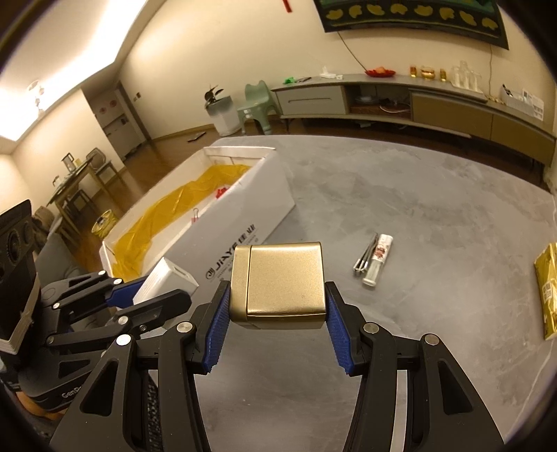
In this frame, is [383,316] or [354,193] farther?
[354,193]

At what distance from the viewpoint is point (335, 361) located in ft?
0.651

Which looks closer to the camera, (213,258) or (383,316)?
(383,316)

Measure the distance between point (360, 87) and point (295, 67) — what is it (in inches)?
24.58

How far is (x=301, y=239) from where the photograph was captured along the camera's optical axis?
13.19 inches

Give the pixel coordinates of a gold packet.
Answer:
[548, 296]

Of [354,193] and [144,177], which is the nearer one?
[354,193]

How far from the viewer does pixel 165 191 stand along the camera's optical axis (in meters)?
0.405

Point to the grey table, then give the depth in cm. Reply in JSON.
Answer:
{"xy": [435, 209], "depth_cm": 28.3}

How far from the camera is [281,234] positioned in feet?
1.171

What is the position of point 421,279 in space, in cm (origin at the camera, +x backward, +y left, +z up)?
(-22.4, -18.6, -6.3)

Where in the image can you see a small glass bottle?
[378, 259]

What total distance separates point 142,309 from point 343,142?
55.7 centimetres

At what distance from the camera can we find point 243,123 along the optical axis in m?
1.953

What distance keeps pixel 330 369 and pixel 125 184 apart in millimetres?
3680

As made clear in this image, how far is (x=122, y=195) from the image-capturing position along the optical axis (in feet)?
7.969

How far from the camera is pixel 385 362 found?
0.054m

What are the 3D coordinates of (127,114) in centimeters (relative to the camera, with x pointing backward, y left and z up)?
(-393.0, 379.7, 297.0)

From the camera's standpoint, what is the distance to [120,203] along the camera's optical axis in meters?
2.215

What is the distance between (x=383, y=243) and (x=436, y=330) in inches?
5.50
